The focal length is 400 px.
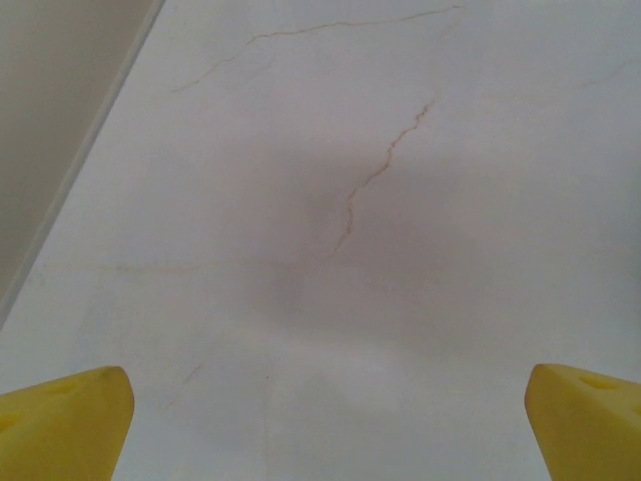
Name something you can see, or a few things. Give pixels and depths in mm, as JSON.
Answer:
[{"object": "thin brown vein", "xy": [386, 165], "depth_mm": 205}, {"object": "white table", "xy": [250, 331], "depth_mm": 193}]

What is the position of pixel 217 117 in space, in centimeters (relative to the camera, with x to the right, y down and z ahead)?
(-6.4, -7.5, 24.1)

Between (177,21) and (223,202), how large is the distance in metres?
0.155

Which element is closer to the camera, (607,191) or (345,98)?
(607,191)

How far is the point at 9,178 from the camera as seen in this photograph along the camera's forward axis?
0.274 metres

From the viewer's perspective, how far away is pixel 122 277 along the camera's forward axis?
0.219m

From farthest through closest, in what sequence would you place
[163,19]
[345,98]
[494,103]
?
[163,19]
[345,98]
[494,103]

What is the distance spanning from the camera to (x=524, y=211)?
18.1 centimetres

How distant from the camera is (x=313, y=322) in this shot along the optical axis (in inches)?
7.36

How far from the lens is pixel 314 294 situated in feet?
0.627

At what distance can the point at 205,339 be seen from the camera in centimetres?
19.7

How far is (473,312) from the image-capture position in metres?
0.172

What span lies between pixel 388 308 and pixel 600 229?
3.89 inches

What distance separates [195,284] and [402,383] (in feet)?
0.377

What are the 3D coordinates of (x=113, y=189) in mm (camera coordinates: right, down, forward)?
(-128, -31, 241)

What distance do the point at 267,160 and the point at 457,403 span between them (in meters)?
0.154

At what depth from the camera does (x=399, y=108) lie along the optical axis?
0.214 metres

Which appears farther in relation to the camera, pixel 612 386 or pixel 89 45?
pixel 89 45
